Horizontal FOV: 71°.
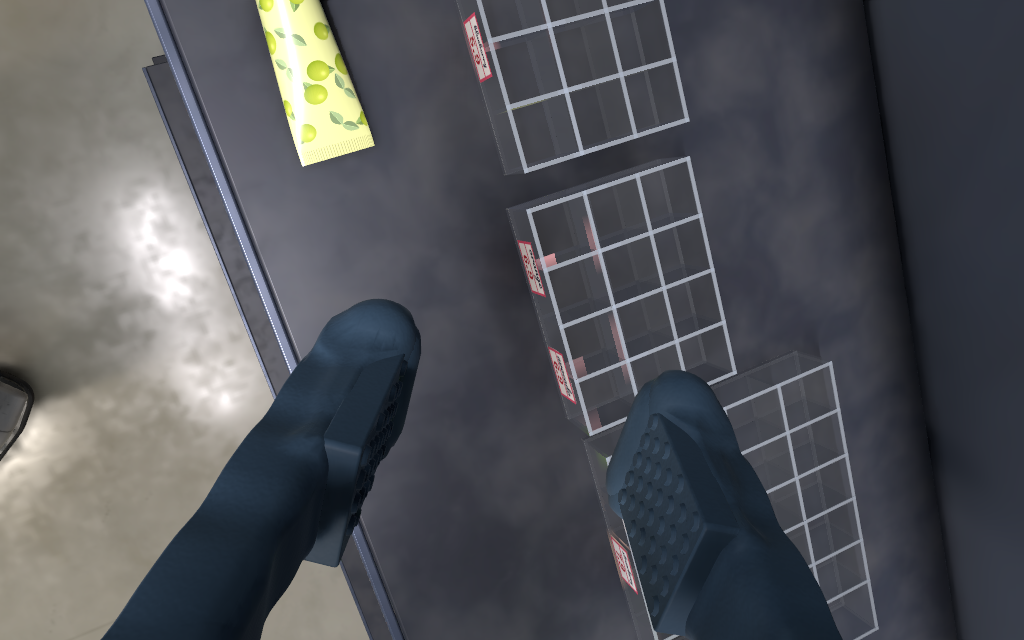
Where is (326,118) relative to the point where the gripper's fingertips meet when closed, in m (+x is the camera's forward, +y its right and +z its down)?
(0.187, -0.084, -0.107)

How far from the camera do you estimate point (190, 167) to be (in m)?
1.089

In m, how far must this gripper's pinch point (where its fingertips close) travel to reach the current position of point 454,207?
0.232

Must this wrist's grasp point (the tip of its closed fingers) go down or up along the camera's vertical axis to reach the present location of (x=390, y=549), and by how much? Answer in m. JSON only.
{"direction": "down", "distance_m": 0.103}

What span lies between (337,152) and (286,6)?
0.063 m

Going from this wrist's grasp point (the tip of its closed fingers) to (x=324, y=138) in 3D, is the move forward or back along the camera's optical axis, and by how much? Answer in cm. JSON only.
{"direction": "forward", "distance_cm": 19.0}

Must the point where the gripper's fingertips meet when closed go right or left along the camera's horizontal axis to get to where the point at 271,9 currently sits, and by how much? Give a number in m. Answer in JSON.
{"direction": "left", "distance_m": 0.101}

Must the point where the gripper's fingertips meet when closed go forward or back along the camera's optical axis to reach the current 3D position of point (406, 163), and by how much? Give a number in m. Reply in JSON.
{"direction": "forward", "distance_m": 0.208}

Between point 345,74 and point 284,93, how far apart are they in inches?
1.10

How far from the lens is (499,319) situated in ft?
1.216

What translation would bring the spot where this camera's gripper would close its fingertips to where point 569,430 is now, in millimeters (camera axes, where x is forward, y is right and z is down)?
(259, 30, 44)

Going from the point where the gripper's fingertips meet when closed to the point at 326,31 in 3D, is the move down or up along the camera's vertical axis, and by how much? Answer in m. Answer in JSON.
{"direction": "up", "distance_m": 0.141}

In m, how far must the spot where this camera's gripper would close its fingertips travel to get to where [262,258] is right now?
0.231

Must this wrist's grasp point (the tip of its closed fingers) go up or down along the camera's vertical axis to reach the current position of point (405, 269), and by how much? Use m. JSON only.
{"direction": "up", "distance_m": 0.041}

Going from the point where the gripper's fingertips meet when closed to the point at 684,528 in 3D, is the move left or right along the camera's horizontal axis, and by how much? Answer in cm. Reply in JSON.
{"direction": "right", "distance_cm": 2.4}

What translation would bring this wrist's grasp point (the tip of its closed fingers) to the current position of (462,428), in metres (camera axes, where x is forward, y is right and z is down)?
(0.239, -0.027, 0.040)

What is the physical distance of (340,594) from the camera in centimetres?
142.0

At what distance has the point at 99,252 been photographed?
46.98 inches

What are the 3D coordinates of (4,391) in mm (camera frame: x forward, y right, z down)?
(1141, -807, 114)

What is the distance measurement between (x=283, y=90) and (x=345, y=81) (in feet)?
0.089
